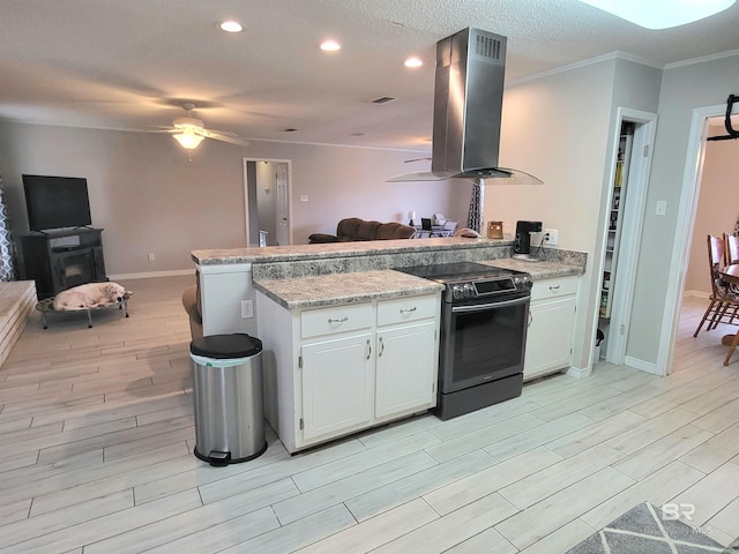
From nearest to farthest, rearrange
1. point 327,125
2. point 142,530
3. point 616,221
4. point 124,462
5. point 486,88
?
point 142,530, point 124,462, point 486,88, point 616,221, point 327,125

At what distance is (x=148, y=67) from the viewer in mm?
3318

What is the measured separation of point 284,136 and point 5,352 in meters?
5.10

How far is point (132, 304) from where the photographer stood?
536 centimetres

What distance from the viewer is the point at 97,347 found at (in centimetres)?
384

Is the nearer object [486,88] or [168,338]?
[486,88]

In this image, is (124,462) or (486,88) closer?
(124,462)

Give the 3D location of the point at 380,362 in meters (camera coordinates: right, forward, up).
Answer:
(0.06, 2.39, -0.49)

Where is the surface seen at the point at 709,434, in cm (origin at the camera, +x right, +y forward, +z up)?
(206, 255, -95)

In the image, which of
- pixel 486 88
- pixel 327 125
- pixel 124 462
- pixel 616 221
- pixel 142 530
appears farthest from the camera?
pixel 327 125

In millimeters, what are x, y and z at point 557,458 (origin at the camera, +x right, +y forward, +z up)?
(1020, 2291, -989)

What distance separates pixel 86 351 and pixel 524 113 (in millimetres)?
4347

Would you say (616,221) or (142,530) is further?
(616,221)

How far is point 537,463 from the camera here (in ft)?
7.38

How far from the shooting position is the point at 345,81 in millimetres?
3707

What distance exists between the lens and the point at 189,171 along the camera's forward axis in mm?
7078

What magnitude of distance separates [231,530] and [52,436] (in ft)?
4.66

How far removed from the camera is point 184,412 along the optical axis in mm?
2758

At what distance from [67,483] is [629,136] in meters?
4.36

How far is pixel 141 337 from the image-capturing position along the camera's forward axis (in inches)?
162

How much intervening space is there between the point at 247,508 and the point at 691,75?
4037 millimetres

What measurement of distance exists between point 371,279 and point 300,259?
47 centimetres

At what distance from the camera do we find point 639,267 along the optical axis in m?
3.46
